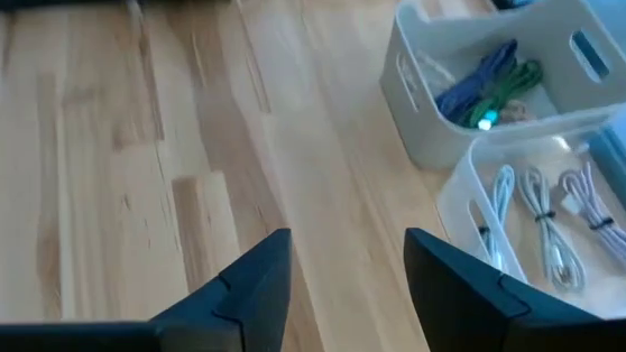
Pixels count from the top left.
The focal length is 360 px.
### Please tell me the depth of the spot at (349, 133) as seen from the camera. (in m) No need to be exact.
0.35 meters or so.

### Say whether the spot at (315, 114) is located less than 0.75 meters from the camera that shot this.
yep

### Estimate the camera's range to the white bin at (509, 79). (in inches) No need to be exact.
About 14 inches.

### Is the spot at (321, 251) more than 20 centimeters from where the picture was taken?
yep

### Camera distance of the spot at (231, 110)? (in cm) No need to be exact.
Around 34 centimeters.

